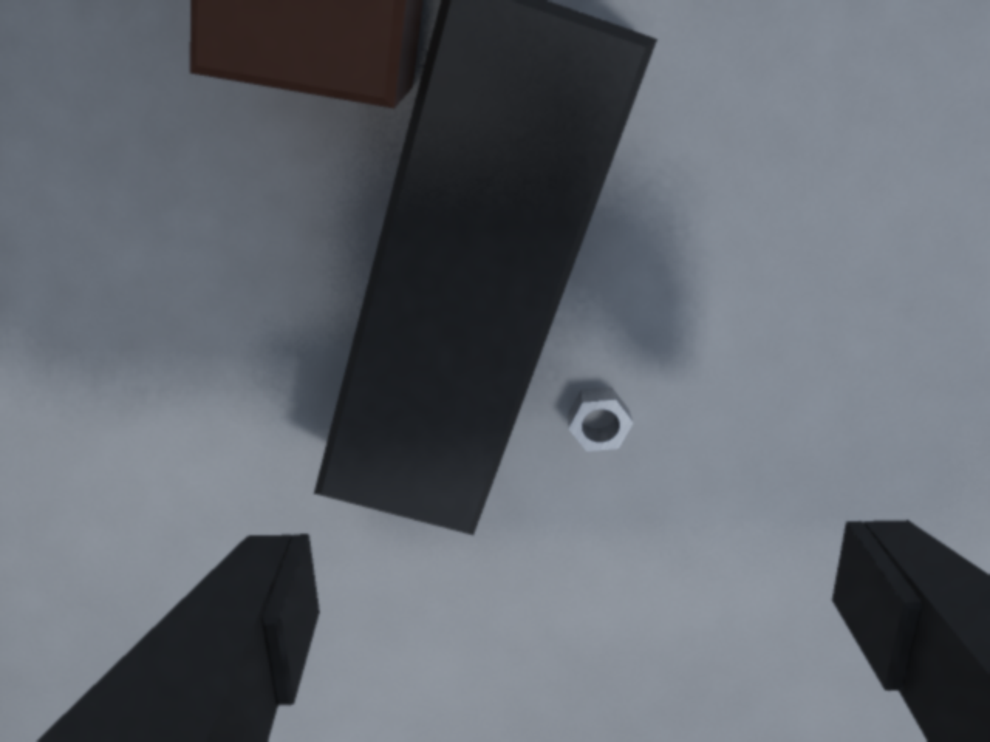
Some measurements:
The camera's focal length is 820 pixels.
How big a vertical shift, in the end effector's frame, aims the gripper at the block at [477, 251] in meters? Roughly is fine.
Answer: Up 0.04 meters
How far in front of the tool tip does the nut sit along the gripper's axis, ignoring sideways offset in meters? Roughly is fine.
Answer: 0.04 meters
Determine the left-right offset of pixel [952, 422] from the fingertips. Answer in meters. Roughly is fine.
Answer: Right 0.07 meters
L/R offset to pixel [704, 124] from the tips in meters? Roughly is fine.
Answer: Right 0.02 meters
